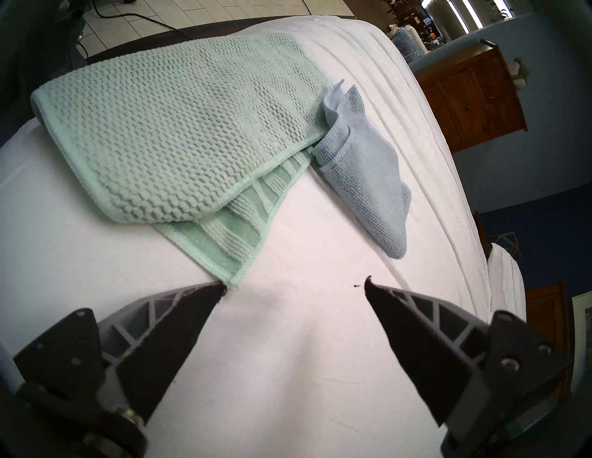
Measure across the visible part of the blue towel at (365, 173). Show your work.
Actual size ≈ 16.3 cm
Edges: (322, 103), (406, 239)
Size in pixels = √((406 − 322)² + (239 − 103)²) = 160 px
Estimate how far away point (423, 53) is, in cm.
276.0
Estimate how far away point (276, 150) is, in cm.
15.7
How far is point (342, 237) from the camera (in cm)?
19.4
